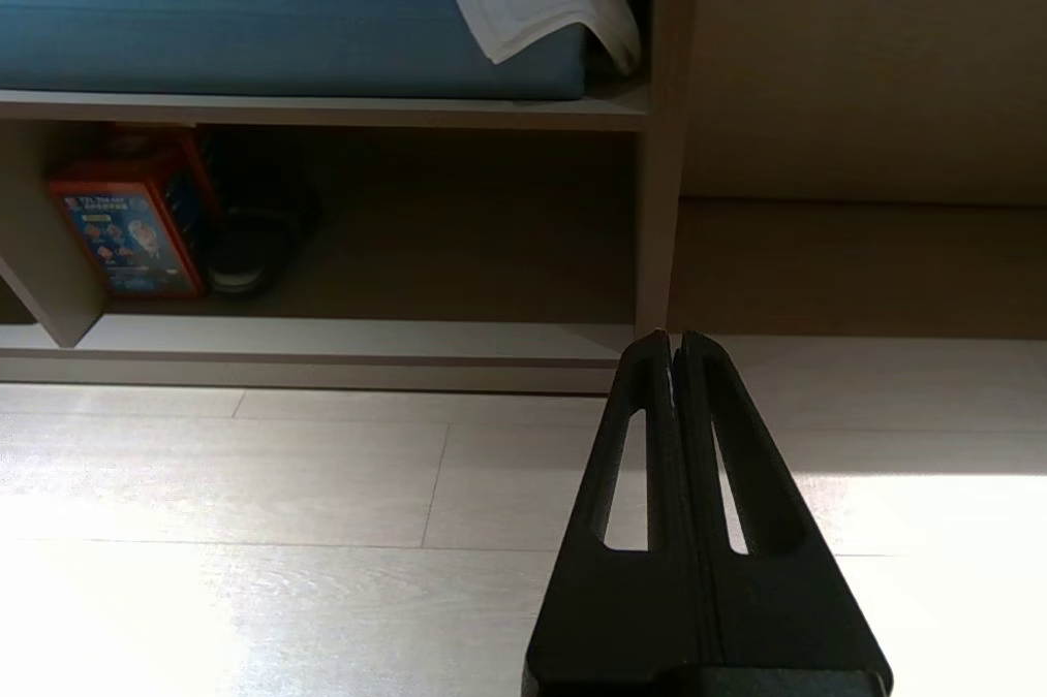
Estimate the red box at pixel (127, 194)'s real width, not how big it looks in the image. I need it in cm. Best guess: 16.8 centimeters.
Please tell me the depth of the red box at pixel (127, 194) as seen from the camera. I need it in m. About 0.869 meters from the camera.
